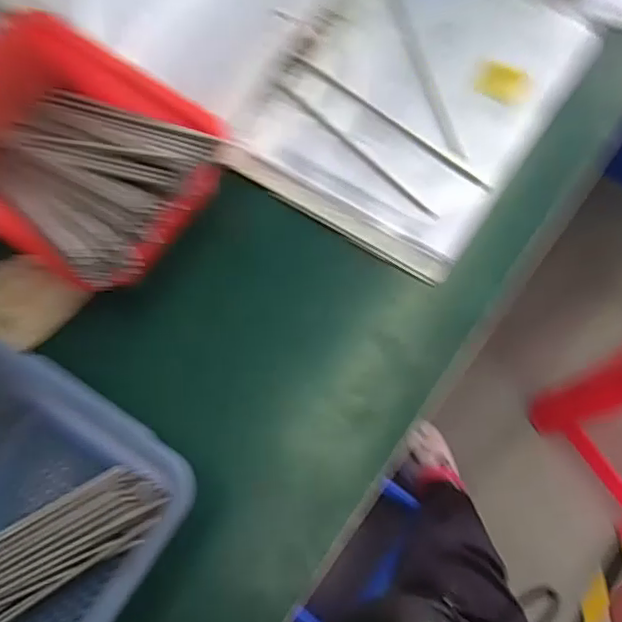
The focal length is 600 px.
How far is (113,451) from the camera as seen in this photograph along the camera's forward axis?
49.6cm

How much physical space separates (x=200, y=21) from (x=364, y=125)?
7.96 inches

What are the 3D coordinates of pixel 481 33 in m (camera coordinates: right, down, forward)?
(0.174, -0.280, 0.641)

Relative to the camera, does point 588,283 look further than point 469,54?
Yes

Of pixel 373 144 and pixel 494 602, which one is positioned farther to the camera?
pixel 373 144

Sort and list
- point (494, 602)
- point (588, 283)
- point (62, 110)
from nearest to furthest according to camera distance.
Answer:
point (494, 602) → point (62, 110) → point (588, 283)

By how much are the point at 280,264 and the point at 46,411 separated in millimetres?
258

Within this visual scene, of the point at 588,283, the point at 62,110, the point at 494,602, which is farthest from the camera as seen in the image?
the point at 588,283

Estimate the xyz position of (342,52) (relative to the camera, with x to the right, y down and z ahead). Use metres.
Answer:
(0.032, -0.260, 0.640)

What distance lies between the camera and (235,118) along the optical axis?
62.2 cm

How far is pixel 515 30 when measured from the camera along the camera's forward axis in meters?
0.636

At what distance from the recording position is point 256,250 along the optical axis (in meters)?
0.609

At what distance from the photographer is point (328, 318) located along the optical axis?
62.7 cm

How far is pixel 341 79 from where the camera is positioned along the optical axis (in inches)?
25.00

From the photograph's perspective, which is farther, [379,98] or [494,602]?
[379,98]

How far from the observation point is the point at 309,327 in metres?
0.625

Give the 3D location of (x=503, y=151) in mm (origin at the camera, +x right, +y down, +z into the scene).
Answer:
(185, -151, 592)

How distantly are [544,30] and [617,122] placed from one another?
0.118 m

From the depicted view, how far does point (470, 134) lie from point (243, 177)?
8.91 inches

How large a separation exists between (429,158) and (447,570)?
1.353 ft

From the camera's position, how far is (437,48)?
0.642 m

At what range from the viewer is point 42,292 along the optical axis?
1.951ft

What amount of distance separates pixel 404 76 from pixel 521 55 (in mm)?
116
